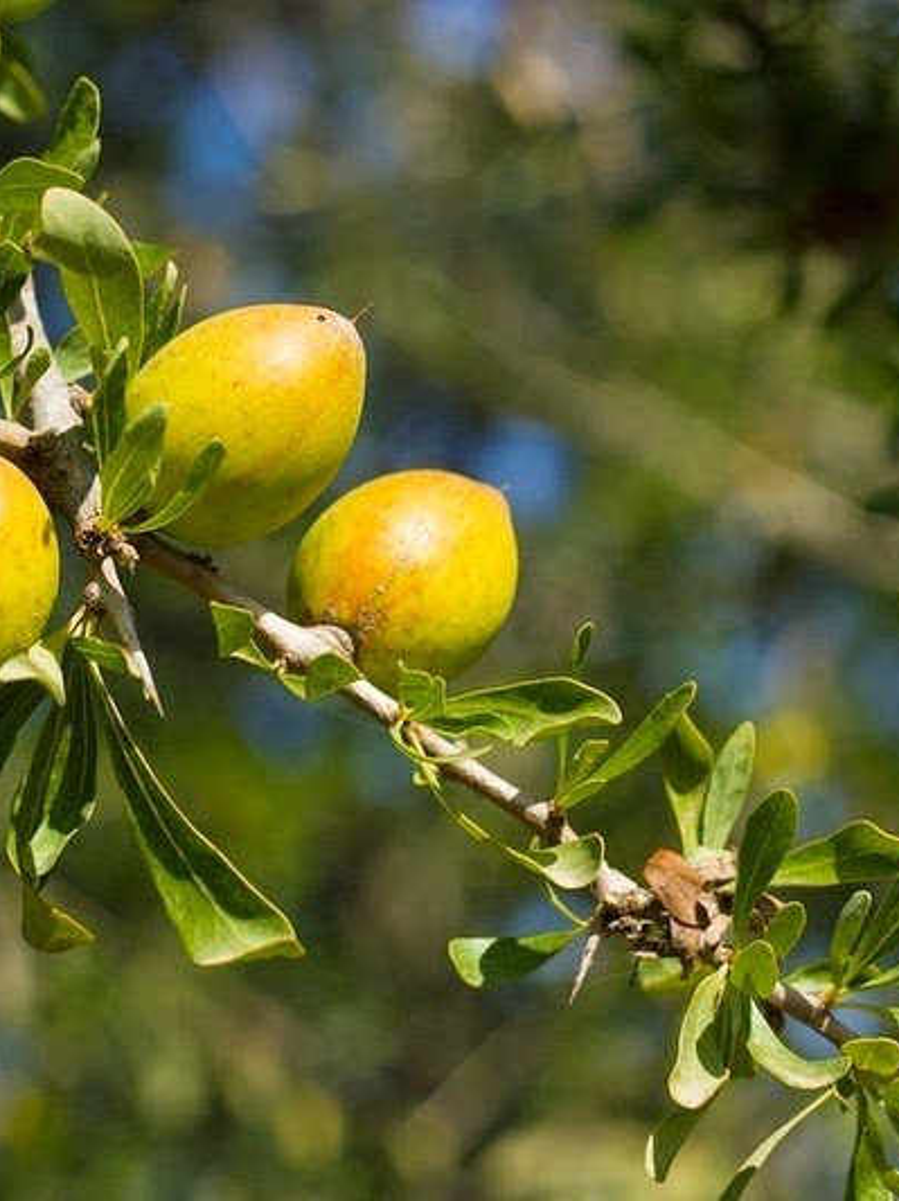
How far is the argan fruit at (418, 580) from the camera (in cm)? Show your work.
Opposite edges: (288, 580), (519, 580)
Real span ≈ 2.4 cm
Span in pixels = 519 - 288 = 231 px
Focal length ≈ 4950 px
Depth = focal length · real span / span in pixels = 4950 · 2.4 / 231 = 51.4 cm
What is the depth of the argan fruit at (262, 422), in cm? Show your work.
Opposite edges: (242, 306), (242, 545)
Real span ≈ 2.4 cm
Span in pixels = 545 - 306 = 239 px
Depth = focal length · real span / span in pixels = 4950 · 2.4 / 239 = 49.7 cm
